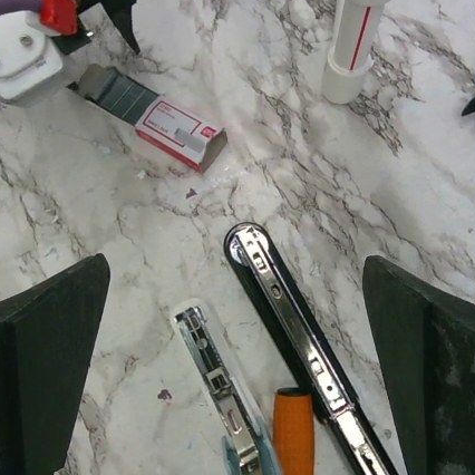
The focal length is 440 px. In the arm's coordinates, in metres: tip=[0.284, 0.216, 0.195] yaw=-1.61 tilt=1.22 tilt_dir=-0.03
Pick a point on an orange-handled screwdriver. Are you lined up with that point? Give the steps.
Orange-handled screwdriver: at (294, 438)
Where the gripper would land if it went straight down: (250, 323)
Error right in the image ≈ 0.028 m
Error up in the image ≈ -0.074 m
Image right, in the arm's axes = (cos(yaw), sin(yaw)) = (cos(-1.61), sin(-1.61)) = (-0.039, -0.999)
Image up, in the arm's axes = (-sin(yaw), cos(yaw)) = (0.999, -0.039)
Move = error right · image right + error up · image up = 0.028 · (-0.039, -0.999) + (-0.074) · (0.999, -0.039) = (-0.075, -0.025) m
Target = tip + move = (0.284, 0.216) + (-0.075, -0.025) = (0.209, 0.191) m
Length of the move = √((-0.075)² + (-0.025)²) = 0.079 m
Lined up (within 0.02 m)? 0.079 ≥ 0.02, so no
